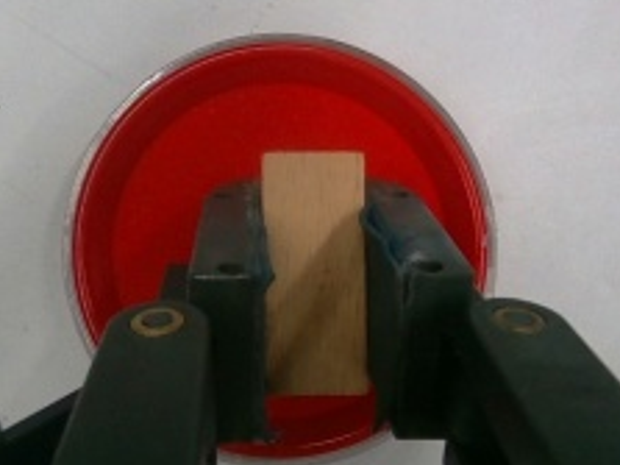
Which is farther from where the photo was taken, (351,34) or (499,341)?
(351,34)

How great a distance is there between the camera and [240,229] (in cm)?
9.1

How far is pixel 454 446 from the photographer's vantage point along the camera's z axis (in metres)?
0.08

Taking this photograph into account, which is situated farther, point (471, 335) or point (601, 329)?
point (601, 329)

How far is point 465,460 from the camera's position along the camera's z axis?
0.08 metres

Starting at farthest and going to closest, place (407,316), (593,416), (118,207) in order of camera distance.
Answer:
(118,207), (407,316), (593,416)

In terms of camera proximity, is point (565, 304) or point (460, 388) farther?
point (565, 304)

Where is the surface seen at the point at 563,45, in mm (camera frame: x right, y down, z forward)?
(52, -39, 131)

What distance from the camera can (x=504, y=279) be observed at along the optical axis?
0.418ft

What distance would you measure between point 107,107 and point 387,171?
60 mm

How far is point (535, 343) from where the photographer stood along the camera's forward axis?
7.3 centimetres

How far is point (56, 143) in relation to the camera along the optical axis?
0.12 metres

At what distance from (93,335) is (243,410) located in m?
0.04

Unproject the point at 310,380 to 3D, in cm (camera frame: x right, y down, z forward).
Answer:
(0.0, 2.5, 10.0)

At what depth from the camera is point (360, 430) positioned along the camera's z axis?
0.11 meters

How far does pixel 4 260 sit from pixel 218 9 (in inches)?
2.72

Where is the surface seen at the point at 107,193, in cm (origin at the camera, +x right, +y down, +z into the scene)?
(-3.8, -0.7, 11.1)

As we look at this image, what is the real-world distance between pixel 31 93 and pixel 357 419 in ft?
0.31

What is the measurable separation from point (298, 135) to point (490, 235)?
0.04m

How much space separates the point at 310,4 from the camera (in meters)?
0.13

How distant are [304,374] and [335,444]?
20mm

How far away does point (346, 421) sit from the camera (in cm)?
11.1

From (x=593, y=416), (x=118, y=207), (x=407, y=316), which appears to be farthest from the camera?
(x=118, y=207)
